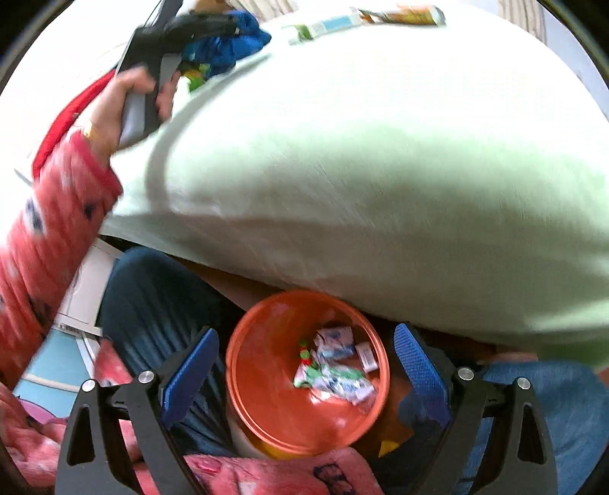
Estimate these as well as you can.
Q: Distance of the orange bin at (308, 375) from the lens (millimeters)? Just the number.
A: 449
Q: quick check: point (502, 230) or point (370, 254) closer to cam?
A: point (502, 230)
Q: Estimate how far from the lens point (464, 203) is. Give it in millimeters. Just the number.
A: 87
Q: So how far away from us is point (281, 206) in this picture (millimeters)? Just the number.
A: 147
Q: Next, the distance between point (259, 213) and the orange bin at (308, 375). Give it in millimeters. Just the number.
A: 393
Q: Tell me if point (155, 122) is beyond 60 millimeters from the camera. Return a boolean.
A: True
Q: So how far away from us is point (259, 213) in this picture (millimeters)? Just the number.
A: 161
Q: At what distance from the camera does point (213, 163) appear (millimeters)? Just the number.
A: 153
